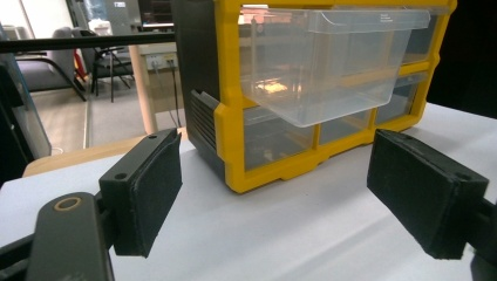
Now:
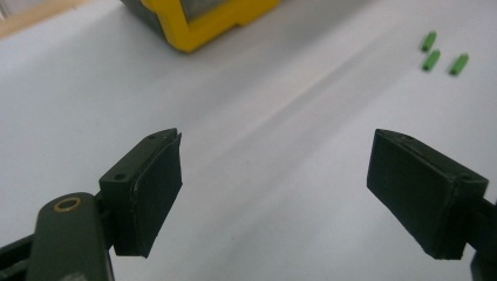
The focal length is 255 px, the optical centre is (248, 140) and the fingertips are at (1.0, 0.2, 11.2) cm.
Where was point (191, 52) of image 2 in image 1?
[242, 193]
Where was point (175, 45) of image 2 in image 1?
[231, 186]
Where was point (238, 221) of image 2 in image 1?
out of view
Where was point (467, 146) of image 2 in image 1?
out of view
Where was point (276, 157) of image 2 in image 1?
out of view
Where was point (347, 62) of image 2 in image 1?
[374, 224]
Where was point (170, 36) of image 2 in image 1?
[229, 179]
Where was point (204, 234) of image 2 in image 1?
out of view
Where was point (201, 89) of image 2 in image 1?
[244, 225]
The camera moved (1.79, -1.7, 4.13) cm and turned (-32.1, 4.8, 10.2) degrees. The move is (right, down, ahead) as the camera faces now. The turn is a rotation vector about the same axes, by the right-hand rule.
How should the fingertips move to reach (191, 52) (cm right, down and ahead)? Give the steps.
Same point in image 1: (242, 193)
Lens distortion: small
With the camera's turn undone = (242, 193) rotated by (32.1, -4.8, -10.2) degrees = (216, 48)
Disparity in x = 216 − 191 = 25 px
Pixels from centre = 216 − 248 = -32 px
Depth = (focal length × move right − pixels from centre × move ahead) / disparity = (255 × 1.79 − (-32) × 4.13) / 25 = (456.45 − (-132.16)) / 25 = 588.61 / 25 = 23.5 cm
Right of the camera = (x − centre x) × depth / focal length = (191 − 248) × 23.5 / 255 = -5.3 cm
Down from the camera = (y − centre y) × depth / focal length = (52 − 140) × 23.5 / 255 = -8.1 cm
Offset = (right, down, depth) − fingertips = (-5.3, -8.1, 23.5) − (1.0, 0.2, 11.2) = (-6.3, -8.3, 12.3) cm
Between the fingers? no
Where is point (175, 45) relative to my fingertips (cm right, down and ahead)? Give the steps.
Same point in image 1: (231, 186)
Lens distortion: small
With the camera's turn undone = (231, 186) rotated by (32.1, -4.8, -10.2) degrees = (203, 43)
Disparity in x = 203 − 175 = 28 px
Pixels from centre = 203 − 248 = -45 px
Depth = (focal length × move right − pixels from centre × move ahead) / disparity = (255 × 1.79 − (-45) × 4.13) / 28 = (456.45 − (-185.85)) / 28 = 642.3 / 28 = 22.9 cm
Right of the camera = (x − centre x) × depth / focal length = (175 − 248) × 22.9 / 255 = -6.6 cm
Down from the camera = (y − centre y) × depth / focal length = (45 − 140) × 22.9 / 255 = -8.5 cm
Offset = (right, down, depth) − fingertips = (-6.6, -8.5, 22.9) − (1.0, 0.2, 11.2) = (-7.6, -8.7, 11.7) cm
Between the fingers? no
